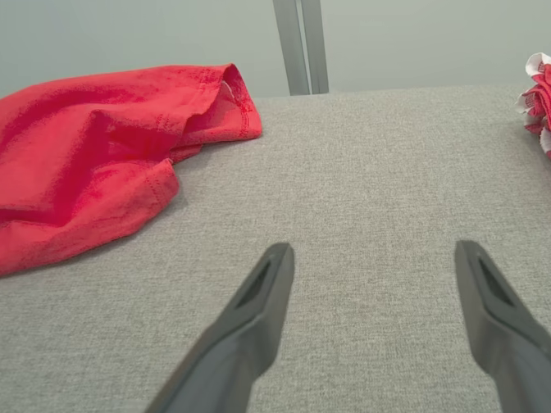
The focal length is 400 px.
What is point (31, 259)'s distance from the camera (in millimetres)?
283

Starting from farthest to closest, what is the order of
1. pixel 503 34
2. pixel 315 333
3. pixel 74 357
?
pixel 503 34
pixel 74 357
pixel 315 333

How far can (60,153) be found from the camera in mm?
306

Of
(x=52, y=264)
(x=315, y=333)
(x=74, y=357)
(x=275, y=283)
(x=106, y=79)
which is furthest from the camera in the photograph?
(x=106, y=79)

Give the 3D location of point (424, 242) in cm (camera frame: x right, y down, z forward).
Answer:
(9.3, 2.3, 24.2)

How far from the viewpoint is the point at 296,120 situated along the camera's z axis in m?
0.406

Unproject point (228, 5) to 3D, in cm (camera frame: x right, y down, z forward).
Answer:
(-7.4, -33.2, 70.4)

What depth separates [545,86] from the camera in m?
0.272

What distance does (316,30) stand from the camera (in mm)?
708

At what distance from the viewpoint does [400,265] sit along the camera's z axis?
23.2 centimetres

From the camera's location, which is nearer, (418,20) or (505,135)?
(505,135)

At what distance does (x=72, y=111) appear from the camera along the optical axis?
1.078 feet

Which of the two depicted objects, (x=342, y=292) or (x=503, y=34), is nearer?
(x=342, y=292)

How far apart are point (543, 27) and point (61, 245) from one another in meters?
0.766

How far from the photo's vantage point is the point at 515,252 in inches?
8.77

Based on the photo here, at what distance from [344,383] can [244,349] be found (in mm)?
130

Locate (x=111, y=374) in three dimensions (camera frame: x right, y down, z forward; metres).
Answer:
(-0.081, 0.085, 0.220)

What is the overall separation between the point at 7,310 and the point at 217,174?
15.8 centimetres

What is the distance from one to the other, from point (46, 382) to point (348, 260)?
170 millimetres

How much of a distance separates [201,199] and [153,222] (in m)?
0.036

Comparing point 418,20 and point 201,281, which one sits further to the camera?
point 418,20

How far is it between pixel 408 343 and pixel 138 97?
293 millimetres

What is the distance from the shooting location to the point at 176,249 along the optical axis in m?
0.277
